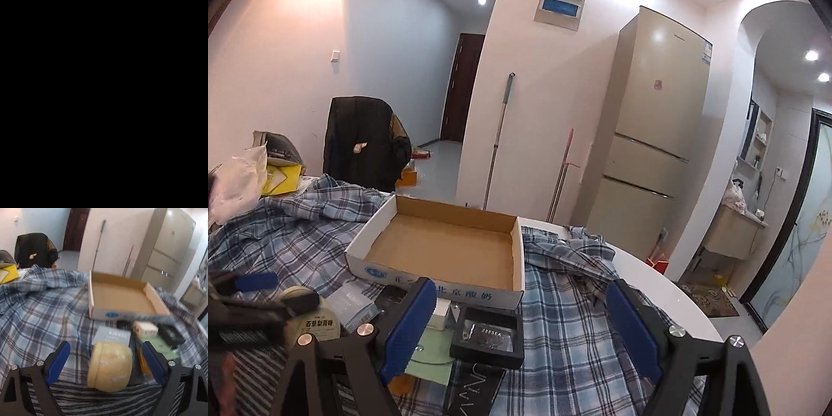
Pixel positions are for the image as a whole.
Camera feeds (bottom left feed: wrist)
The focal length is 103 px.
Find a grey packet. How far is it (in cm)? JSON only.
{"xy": [113, 336], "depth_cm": 18.4}
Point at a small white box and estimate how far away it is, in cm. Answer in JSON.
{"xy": [146, 330], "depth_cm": 21.1}
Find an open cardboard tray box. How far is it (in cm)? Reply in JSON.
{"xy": [119, 296], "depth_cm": 33.3}
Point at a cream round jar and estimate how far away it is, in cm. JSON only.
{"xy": [110, 366], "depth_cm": 10.2}
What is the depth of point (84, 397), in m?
0.10
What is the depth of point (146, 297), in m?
0.38
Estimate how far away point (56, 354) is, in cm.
7.8
